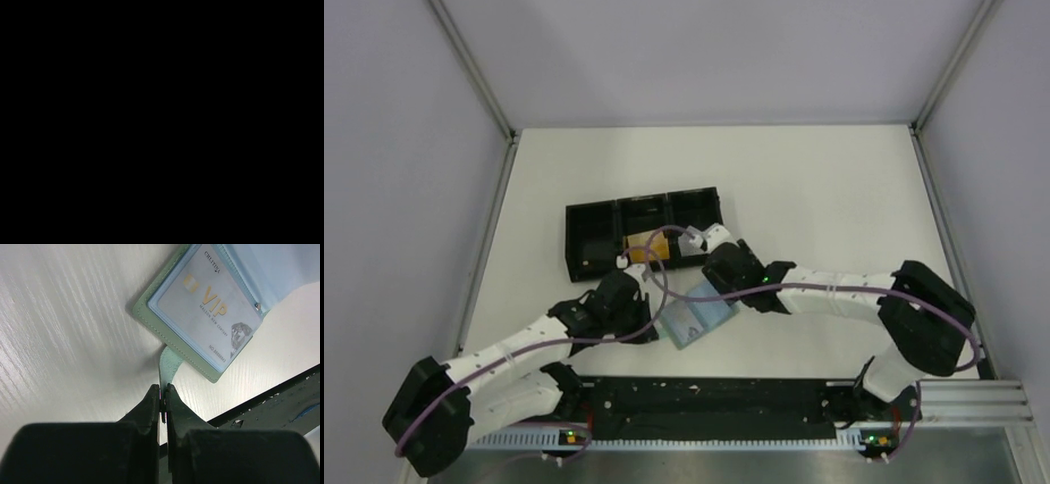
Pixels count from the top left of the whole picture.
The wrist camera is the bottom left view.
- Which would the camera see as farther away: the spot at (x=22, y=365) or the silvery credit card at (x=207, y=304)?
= silvery credit card at (x=207, y=304)
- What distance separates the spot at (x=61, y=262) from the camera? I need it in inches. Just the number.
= 4.2
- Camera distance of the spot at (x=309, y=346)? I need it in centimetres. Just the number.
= 23.4
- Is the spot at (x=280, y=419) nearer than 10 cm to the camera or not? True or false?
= false
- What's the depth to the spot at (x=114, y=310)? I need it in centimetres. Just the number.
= 12.8
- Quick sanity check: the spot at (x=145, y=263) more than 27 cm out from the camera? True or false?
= false
